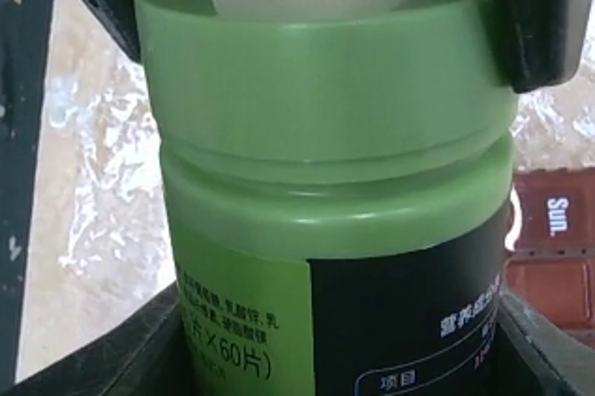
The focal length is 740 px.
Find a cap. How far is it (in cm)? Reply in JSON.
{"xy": [333, 53], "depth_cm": 7.4}
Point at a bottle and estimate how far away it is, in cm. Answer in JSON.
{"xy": [333, 100], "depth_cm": 7.6}
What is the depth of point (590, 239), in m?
0.250
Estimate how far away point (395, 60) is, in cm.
7.6
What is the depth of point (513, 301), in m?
0.126
